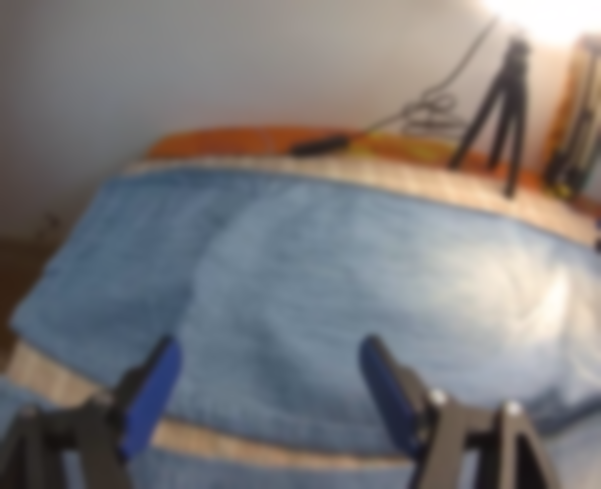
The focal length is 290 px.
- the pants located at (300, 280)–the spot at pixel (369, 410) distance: 0.10 meters
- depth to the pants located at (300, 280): 0.19 meters
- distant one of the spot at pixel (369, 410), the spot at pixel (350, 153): the spot at pixel (350, 153)
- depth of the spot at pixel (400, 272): 0.20 meters
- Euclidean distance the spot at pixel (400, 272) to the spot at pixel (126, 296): 0.21 meters
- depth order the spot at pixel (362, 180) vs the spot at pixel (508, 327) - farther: the spot at pixel (362, 180)
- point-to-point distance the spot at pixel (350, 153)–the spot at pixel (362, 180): 0.06 meters
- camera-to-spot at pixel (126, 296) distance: 0.18 meters
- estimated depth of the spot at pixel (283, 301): 0.18 meters
